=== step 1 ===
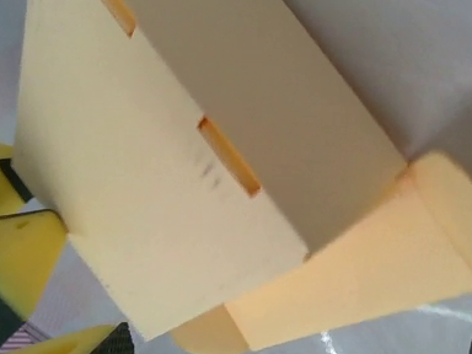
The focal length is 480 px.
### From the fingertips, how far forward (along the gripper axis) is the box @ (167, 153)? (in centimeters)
4.5 cm

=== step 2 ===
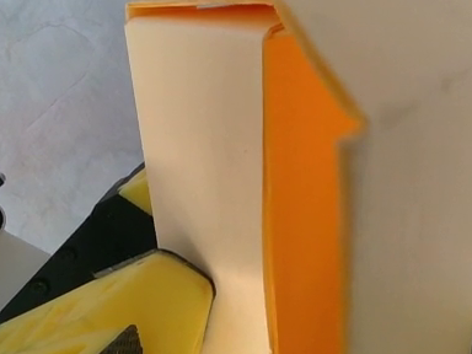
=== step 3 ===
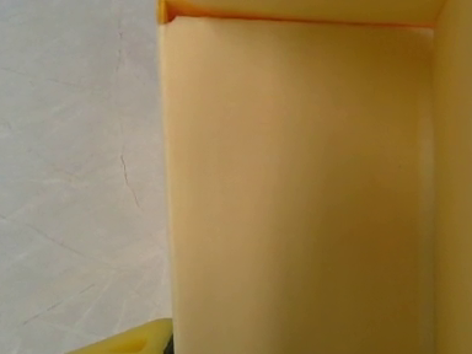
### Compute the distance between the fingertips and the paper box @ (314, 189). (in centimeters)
4.2 cm

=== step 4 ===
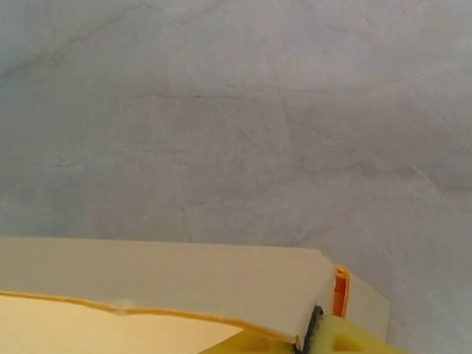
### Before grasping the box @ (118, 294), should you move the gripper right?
No

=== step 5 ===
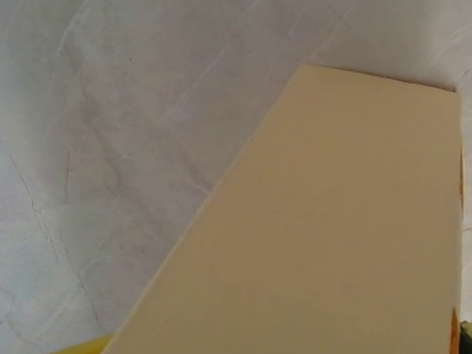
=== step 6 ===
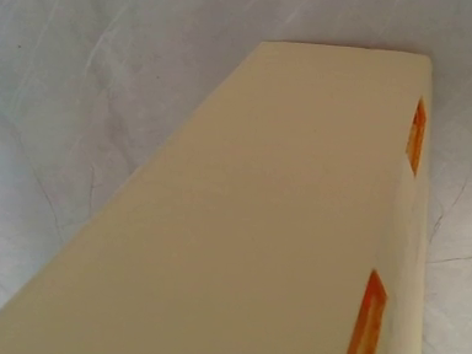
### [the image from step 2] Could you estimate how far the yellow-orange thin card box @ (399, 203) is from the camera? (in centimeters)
6.5 cm

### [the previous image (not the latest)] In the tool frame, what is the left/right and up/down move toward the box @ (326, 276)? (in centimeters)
Right 0.3 cm, up 2.6 cm

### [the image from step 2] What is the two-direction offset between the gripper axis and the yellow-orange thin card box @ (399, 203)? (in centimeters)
Right 1.3 cm, up 3.9 cm

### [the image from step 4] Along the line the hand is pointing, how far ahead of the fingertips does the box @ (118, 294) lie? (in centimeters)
1.4 cm

